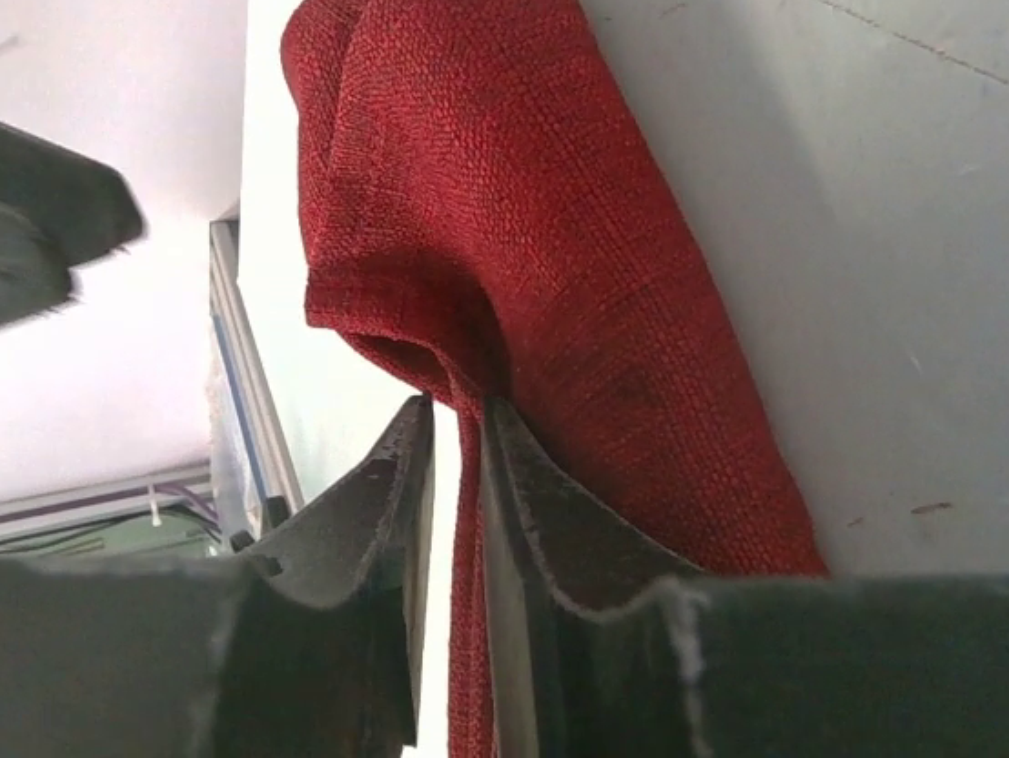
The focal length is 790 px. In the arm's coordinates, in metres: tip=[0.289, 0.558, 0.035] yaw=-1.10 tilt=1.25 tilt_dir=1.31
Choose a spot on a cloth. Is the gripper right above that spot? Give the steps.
Cloth: at (509, 279)
Going straight down, the gripper lands at: (539, 398)
Gap right in the image ≈ 0.026 m (measured parallel to the ground, though from here the point appears left of the landing spot)
Gap up in the image ≈ 0.029 m
Image right, in the arm's axes = (cos(yaw), sin(yaw)) = (cos(-1.10), sin(-1.10)) = (0.454, -0.891)
Image up, in the arm's axes = (-sin(yaw), cos(yaw)) = (0.891, 0.454)
Move = gap right · image right + gap up · image up = 0.026 · (0.454, -0.891) + 0.029 · (0.891, 0.454) = (0.038, -0.010) m
New position = tip + move = (0.289, 0.558) + (0.038, -0.010) = (0.327, 0.548) m
Length of the move = √(0.038² + (-0.010)²) = 0.039 m
Lined up (within 0.02 m)? 0.039 ≥ 0.02, so no
